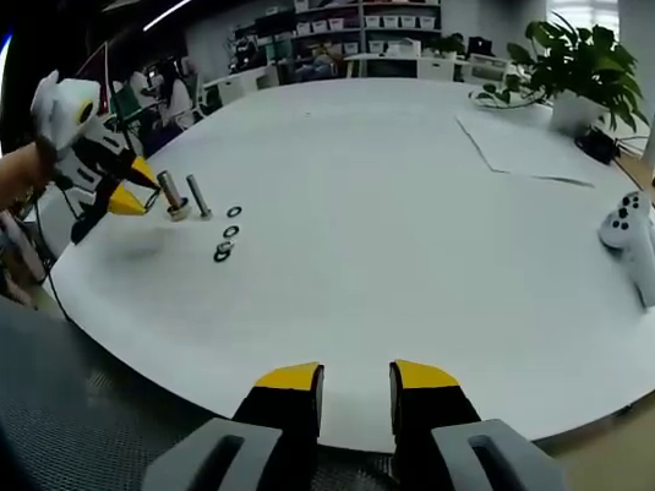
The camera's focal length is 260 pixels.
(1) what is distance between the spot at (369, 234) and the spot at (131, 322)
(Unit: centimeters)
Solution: The distance is about 25.4 centimeters.
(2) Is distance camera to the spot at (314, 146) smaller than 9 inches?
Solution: No.
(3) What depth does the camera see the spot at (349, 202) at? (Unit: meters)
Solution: 0.270 meters.
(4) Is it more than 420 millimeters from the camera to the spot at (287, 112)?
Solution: Yes.
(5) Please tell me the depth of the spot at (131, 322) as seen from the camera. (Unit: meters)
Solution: About 0.195 meters.
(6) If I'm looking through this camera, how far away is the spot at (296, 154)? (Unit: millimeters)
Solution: It's roughly 383 millimeters from the lens.
